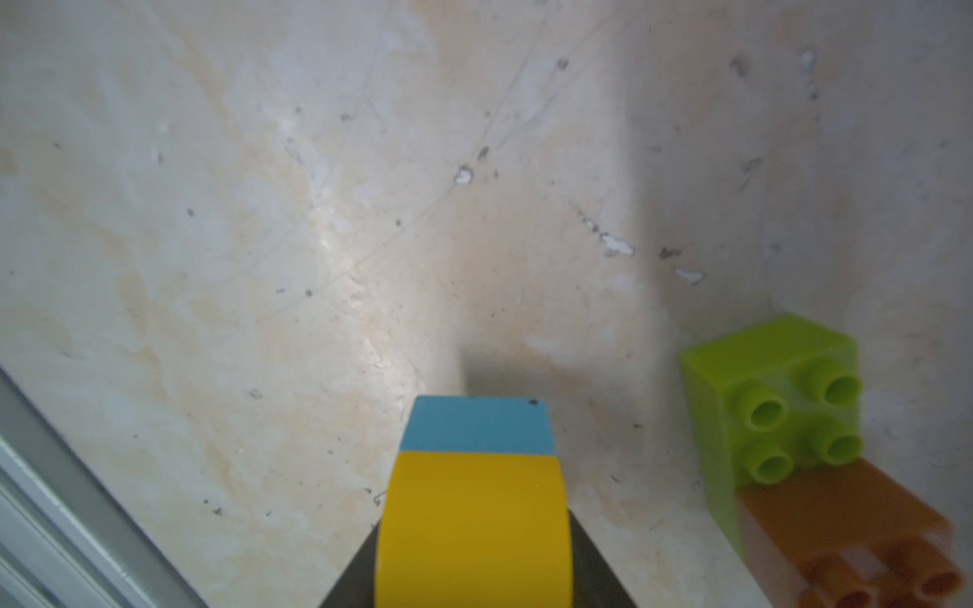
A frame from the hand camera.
(1) Looking at this wrist-camera photo, should the end effector go up or down to be pointed right at the brown brick seen at (843, 506)?
Solution: up
(2) Relative to the gripper, how far over to the left or right is the long lime-green brick seen at (757, 357), in inches? Number only. Count left as positive.
Solution: -2.7
(3) How far is the fingertip position from the yellow brick seen at (473, 532), in inches? Number only.
Solution: 1.3
(4) How far are you from the blue brick seen at (477, 427)? Measure from the fingertips. [inches] Number only.
Solution: 1.2
(5) For the brown brick seen at (843, 506), what's the left/right correction for the gripper, in inches? Number only. Positive means left.
Solution: -3.4
(6) From the gripper's perspective, how far above or below its aim is the long lime-green brick seen at (757, 357), in inches? Number only. Use signs: + is up.
Solution: 1.6
